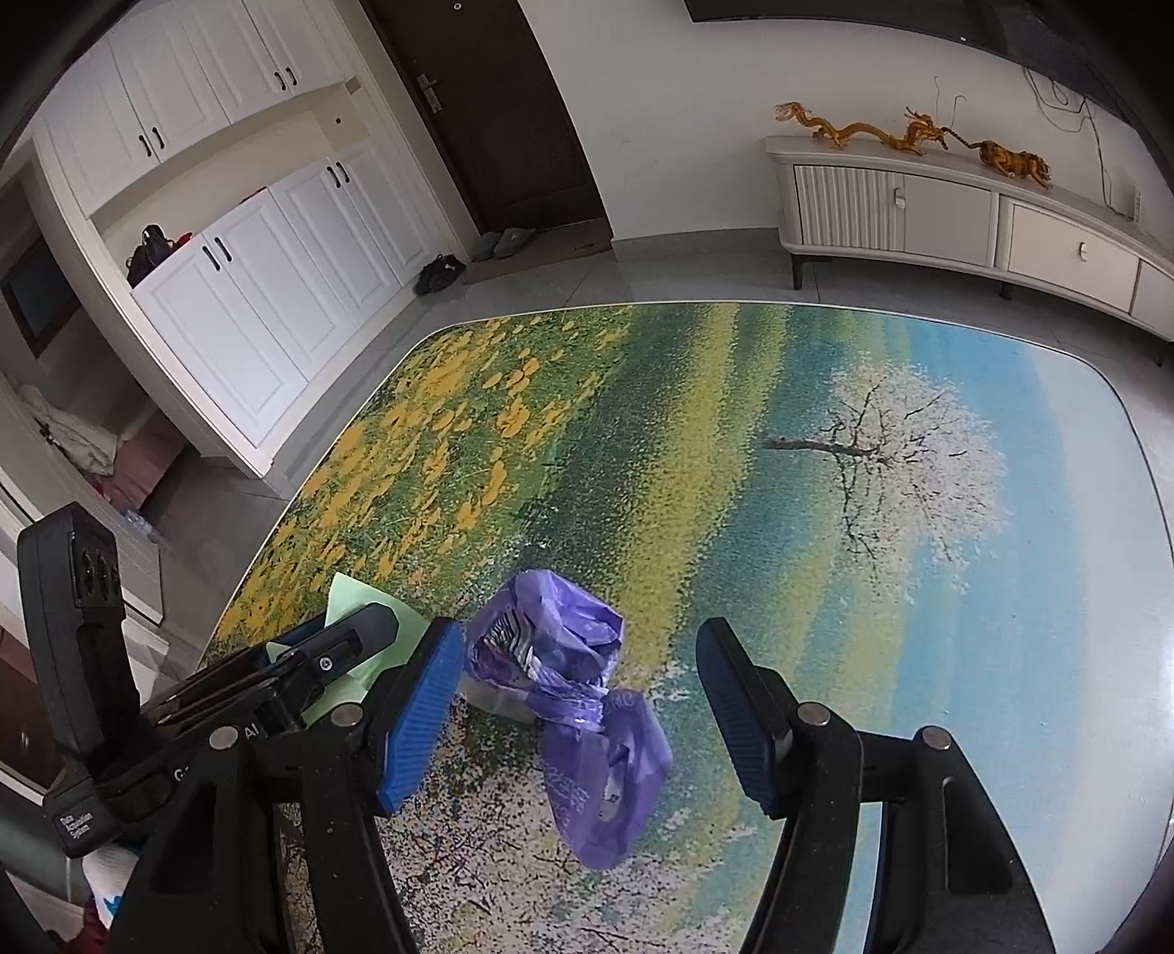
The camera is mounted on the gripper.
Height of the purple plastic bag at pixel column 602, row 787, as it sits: 3.3 cm
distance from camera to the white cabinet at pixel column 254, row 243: 117.3 cm
